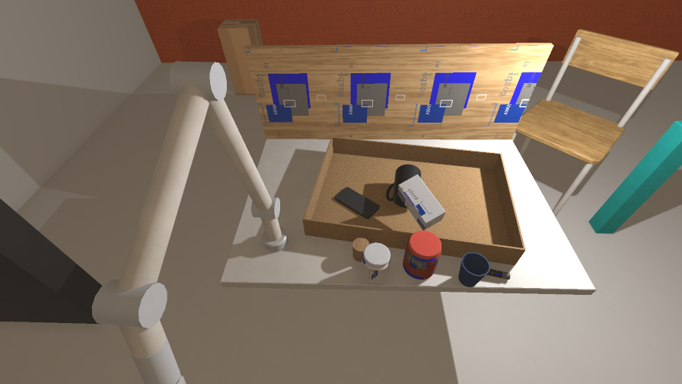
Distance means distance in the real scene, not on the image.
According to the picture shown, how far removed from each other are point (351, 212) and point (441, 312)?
0.81 meters

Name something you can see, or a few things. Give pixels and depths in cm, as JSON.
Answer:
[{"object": "phone", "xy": [357, 203], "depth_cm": 103.3}, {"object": "jar", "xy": [375, 263], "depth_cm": 78.2}, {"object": "battery", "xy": [499, 274], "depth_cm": 84.0}]

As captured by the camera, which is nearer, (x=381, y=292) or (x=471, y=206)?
(x=471, y=206)

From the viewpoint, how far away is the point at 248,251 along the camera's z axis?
92.5 centimetres

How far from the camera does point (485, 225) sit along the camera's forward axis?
3.177 feet

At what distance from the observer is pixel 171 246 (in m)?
1.77

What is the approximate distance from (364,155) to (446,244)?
484mm

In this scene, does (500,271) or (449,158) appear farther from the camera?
(449,158)

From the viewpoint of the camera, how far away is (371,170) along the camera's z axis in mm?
1154

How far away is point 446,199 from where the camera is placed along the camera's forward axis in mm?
1048

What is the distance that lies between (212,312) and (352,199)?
96.4 centimetres

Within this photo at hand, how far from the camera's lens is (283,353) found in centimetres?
137.4

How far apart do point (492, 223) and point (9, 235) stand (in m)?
1.59

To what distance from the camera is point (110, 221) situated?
6.266 feet

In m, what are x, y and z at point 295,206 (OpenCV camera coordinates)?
(-0.149, 0.046, 1.045)

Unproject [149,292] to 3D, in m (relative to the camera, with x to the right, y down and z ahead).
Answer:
(-0.241, 0.127, 0.400)

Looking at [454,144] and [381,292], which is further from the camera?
[381,292]

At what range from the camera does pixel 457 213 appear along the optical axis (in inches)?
39.52
